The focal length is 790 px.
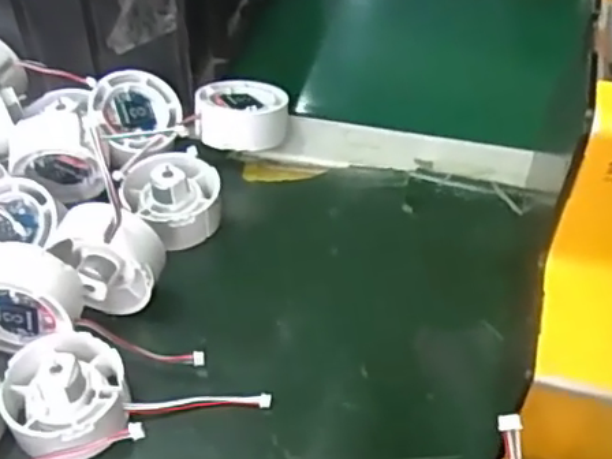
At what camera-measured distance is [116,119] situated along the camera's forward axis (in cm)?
44.9

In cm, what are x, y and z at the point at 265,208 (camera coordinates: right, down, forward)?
(-2.3, -1.2, 45.3)

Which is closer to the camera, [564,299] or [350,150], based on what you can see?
[564,299]

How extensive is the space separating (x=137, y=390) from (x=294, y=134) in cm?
20.3

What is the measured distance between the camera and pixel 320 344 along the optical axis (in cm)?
37.5

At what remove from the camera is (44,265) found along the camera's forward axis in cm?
34.5

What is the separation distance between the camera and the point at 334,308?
39.3 centimetres

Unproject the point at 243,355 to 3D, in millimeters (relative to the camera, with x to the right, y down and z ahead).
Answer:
(-30, 60, 372)

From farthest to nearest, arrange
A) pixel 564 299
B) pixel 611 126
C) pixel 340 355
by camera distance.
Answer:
pixel 340 355, pixel 564 299, pixel 611 126

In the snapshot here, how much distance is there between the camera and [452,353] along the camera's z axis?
0.372 metres

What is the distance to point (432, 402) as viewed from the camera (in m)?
0.356

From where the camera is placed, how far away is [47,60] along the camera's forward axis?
1.587ft

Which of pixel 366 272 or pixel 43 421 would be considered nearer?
pixel 43 421

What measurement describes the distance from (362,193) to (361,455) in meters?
0.165

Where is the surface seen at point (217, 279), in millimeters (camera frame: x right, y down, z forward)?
(-47, 27, 416)

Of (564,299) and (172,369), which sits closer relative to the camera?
(564,299)

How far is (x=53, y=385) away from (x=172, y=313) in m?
0.082

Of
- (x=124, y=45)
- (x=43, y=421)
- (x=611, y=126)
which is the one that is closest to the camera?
(x=611, y=126)

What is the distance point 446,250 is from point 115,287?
0.171m

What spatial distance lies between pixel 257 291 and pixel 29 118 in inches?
6.91

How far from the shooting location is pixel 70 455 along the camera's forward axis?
1.051ft

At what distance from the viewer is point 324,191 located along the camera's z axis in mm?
454
